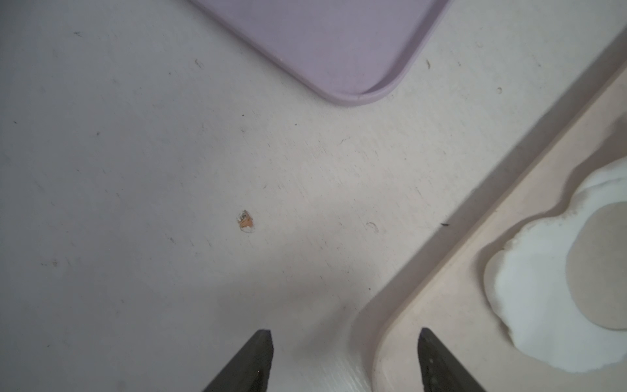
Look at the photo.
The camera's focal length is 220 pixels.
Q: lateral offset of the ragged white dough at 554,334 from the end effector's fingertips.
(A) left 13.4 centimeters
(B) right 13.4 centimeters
(B)
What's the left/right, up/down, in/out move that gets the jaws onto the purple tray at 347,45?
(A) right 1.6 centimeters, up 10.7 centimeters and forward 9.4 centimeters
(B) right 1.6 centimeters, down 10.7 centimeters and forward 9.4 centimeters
(A)
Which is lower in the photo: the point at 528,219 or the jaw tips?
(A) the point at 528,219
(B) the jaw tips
(B)
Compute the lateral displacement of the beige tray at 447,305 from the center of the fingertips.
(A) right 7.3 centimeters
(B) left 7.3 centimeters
(A)
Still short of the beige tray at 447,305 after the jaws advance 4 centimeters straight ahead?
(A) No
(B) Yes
(A)
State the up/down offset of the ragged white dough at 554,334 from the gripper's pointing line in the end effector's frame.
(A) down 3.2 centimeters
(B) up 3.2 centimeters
(A)
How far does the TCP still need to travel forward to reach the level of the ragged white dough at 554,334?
1.7 centimeters.
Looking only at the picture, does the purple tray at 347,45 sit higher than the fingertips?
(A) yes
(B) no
(A)
